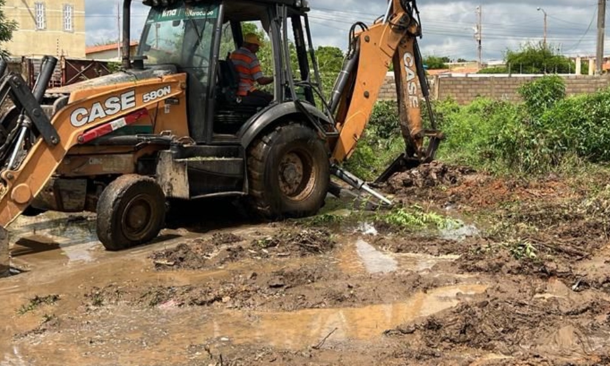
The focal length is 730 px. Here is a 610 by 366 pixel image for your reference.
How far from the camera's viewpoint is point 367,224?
8208 millimetres

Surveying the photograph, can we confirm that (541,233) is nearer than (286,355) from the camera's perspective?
No

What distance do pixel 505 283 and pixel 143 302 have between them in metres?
2.76

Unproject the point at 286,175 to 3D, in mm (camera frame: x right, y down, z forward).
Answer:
(-206, -84, 8214)

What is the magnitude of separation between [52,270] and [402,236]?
3430mm

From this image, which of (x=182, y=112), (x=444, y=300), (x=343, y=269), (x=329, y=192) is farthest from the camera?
(x=329, y=192)

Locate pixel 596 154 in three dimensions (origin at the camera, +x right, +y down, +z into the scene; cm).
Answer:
(441, -42, 1084)

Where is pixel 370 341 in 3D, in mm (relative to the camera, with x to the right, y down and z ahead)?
(414, 992, 4563)

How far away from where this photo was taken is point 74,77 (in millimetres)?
9225

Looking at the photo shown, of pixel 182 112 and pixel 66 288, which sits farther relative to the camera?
pixel 182 112

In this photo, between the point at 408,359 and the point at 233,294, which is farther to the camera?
the point at 233,294

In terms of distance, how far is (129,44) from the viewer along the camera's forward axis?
318 inches

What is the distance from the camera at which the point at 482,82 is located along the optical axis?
69.7ft

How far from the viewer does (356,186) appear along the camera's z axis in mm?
8883

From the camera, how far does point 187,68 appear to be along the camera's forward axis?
7.56 meters

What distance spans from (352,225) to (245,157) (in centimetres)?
145

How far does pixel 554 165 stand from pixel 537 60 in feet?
129

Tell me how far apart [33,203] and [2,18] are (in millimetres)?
18037

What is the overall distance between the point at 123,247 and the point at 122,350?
8.22 feet

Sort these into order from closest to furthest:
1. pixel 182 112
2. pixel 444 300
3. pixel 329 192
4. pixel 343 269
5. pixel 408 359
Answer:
pixel 408 359, pixel 444 300, pixel 343 269, pixel 182 112, pixel 329 192

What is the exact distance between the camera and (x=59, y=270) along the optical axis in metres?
6.32

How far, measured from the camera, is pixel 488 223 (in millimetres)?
8052

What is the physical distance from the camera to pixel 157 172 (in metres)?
7.26
